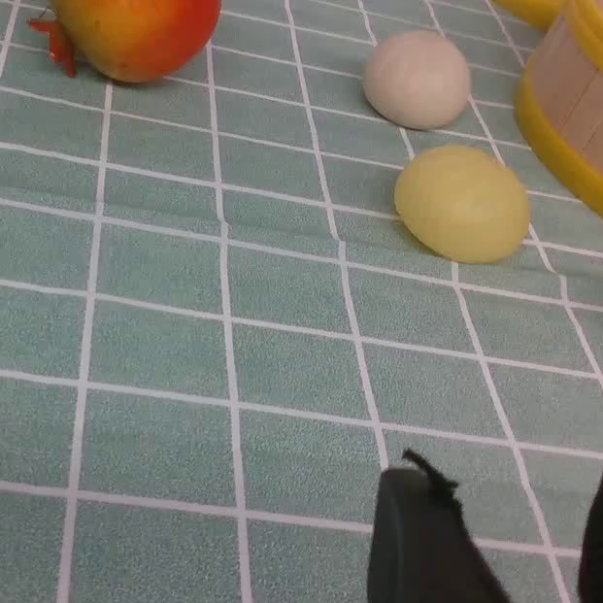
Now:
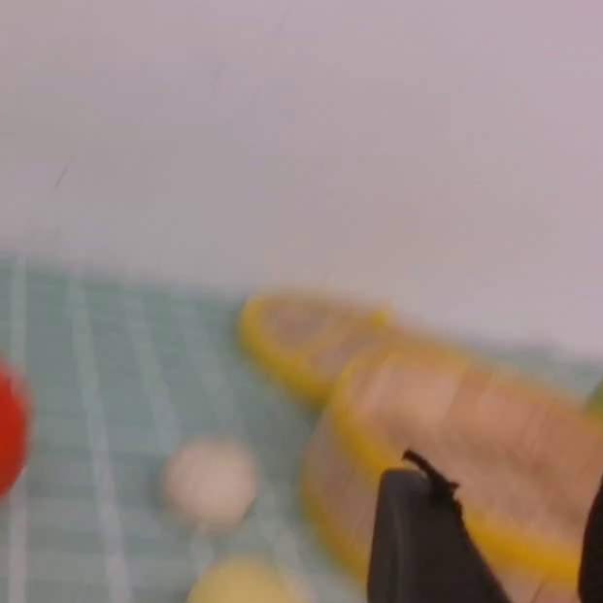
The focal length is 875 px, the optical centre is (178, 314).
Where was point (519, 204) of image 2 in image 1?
out of view
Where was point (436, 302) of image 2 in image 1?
out of view
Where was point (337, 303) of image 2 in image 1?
out of view
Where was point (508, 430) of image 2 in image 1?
out of view
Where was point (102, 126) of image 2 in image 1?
out of view
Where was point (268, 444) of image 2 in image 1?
[482, 53]
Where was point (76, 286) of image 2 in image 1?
out of view
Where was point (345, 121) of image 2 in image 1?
out of view
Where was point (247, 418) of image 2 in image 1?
[459, 25]
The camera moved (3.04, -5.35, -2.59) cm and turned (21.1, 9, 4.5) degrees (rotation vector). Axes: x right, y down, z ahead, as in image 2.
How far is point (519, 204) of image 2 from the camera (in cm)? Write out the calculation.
Same point in image 1: out of view, so can't triangulate
Estimated depth ≈ 84.7 cm
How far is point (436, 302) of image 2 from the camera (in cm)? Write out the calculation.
Same point in image 1: out of view, so can't triangulate
Estimated depth ≈ 88.5 cm
